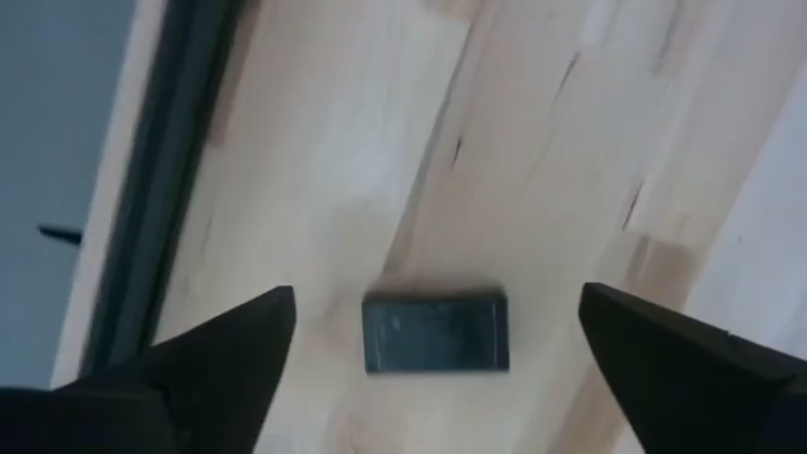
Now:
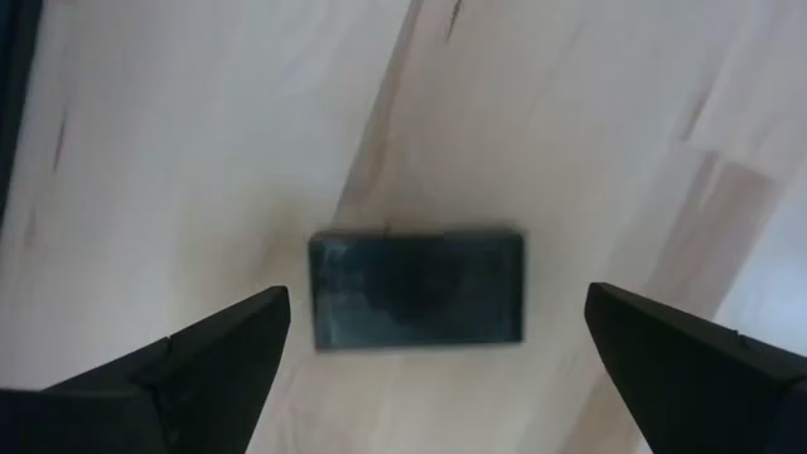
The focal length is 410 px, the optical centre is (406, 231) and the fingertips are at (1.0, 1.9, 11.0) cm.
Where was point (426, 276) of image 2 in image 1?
[440, 324]
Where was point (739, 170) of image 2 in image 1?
[667, 248]
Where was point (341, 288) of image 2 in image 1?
[384, 332]
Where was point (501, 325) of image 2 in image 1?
[493, 357]
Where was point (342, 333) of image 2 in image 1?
[384, 361]
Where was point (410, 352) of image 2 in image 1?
[433, 376]
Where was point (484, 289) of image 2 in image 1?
[479, 334]
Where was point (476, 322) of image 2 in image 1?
[473, 357]
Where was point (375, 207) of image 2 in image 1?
[406, 276]
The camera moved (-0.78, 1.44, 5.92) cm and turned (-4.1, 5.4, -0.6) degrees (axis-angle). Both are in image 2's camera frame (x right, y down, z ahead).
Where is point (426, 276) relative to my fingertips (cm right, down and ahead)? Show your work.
Same point in image 1: (440, 324)
Lens distortion: small
Corrected for the turn = (440, 324) rotated by (4.1, -5.4, 0.6) degrees = (400, 293)
Parallax in x = 400 - 426 = -26 px
Pixels from centre = 400 - 406 = -6 px
Depth = (focal length * move right - pixels from centre * move ahead) / parallax = (410 * (-0.78) - (-6) * 5.92) / (-26) = (-319.8 - (-35.52)) / (-26) = -284.28 / (-26) = 10.9 cm
Right of the camera = (x - centre x) * depth / focal length = (426 - 406) * 10.9 / 410 = 0.5 cm
Down from the camera = (y - centre y) * depth / focal length = (276 - 231) * 10.9 / 410 = 1.2 cm
From the fingertips = (right, down, depth) - fingertips = (0.5, 1.2, 10.9) - (1.0, 1.9, 11.0) = (-0.5, -0.7, -0.1) cm
Is that point where the fingertips would close? yes
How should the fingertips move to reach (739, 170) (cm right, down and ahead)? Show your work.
Same point in image 1: (667, 248)
Lens distortion: small
Corrected for the turn = (667, 248) rotated by (4.1, -5.4, 0.6) degrees = (615, 221)
Parallax in x = 615 - 739 = -124 px
Pixels from centre = 615 - 406 = 209 px
Depth = (focal length * move right - pixels from centre * move ahead) / parallax = (410 * (-0.78) - 209 * 5.92) / (-124) = (-319.8 - 1237.28) / (-124) = -1557.08 / (-124) = 12.6 cm
Right of the camera: about 10.4 cm
Down from the camera: about -1.9 cm
From the fingertips = (right, down, depth) - fingertips = (10.4, -1.9, 12.6) - (1.0, 1.9, 11.0) = (9.4, -3.8, 1.6) cm
Is that point where the fingertips would close? no
